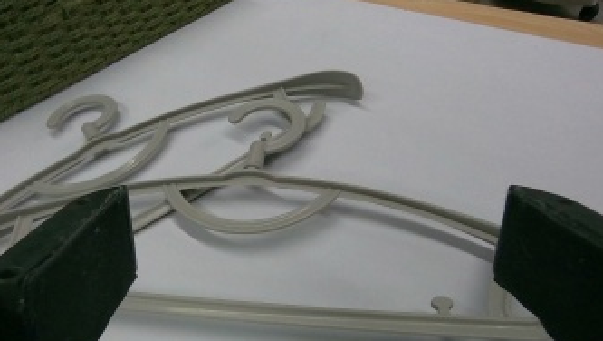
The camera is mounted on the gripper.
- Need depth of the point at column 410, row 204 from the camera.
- That's 9.5in.
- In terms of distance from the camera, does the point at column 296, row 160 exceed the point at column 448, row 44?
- No
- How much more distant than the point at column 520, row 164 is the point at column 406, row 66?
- 3.9in behind.
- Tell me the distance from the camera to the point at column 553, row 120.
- The camera is 12.1in from the point at column 553, row 120.
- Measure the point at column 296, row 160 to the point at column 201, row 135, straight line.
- I'd say 3.5in.
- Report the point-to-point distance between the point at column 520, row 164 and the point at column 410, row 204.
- 3.7in or so.
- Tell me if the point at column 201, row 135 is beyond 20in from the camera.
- No
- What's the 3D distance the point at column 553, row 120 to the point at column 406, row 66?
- approx 5.1in
